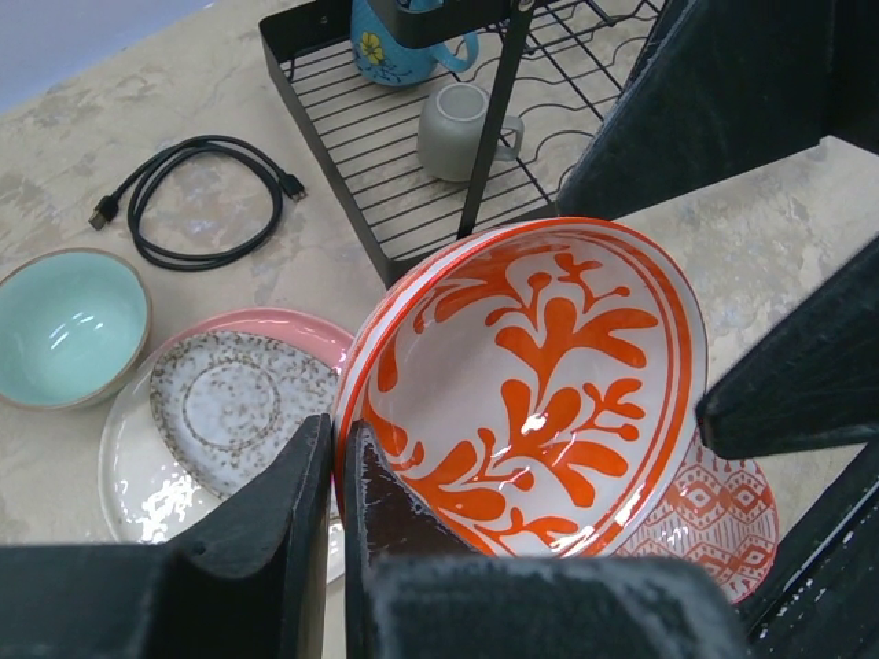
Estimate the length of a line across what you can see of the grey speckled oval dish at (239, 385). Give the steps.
Physical size ≈ 10.5 cm
Edge pixels: (172, 450), (285, 344)
Size in pixels = √((285 − 172)² + (450 − 344)²) = 155 px
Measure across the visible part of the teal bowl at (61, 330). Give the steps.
Physical size ≈ 11.1 cm
Edge pixels: (60, 251), (60, 408)
Size in pixels = 408 − 251 = 157 px
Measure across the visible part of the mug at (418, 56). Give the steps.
Physical size ≈ 10.4 cm
Edge pixels: (350, 35), (464, 70)
Size in pixels = √((464 − 350)² + (70 − 35)²) = 119 px
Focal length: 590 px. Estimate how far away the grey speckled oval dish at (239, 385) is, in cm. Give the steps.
Distance = focal length × physical size ÷ size in pixels = 590 × 10.5 ÷ 155 = 40.0 cm
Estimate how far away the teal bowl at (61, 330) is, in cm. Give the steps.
Distance = focal length × physical size ÷ size in pixels = 590 × 11.1 ÷ 157 = 41.7 cm
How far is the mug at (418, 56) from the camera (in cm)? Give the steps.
Distance = focal length × physical size ÷ size in pixels = 590 × 10.4 ÷ 119 = 51.6 cm
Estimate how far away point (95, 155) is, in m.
0.538
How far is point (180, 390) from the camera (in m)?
0.420
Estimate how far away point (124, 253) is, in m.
0.491
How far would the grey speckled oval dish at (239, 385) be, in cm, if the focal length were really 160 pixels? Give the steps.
Distance = focal length × physical size ÷ size in pixels = 160 × 10.5 ÷ 155 = 10.8 cm
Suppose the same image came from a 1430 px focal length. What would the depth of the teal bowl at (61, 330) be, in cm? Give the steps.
Distance = focal length × physical size ÷ size in pixels = 1430 × 11.1 ÷ 157 = 101.1 cm
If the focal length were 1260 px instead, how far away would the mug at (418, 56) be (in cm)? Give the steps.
Distance = focal length × physical size ÷ size in pixels = 1260 × 10.4 ÷ 119 = 110.1 cm
